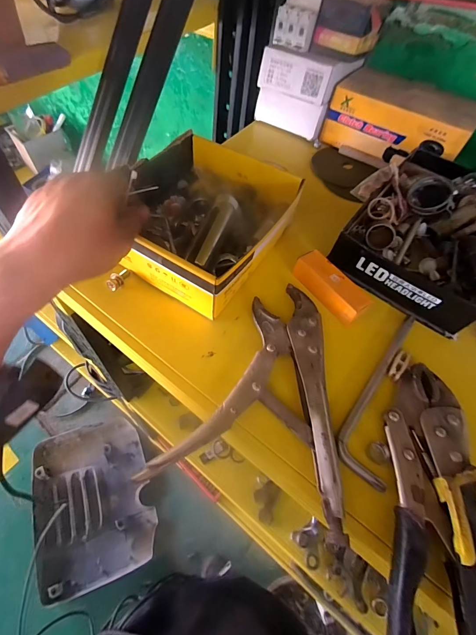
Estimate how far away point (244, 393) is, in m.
0.275
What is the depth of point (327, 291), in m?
0.320
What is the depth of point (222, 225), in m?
0.330
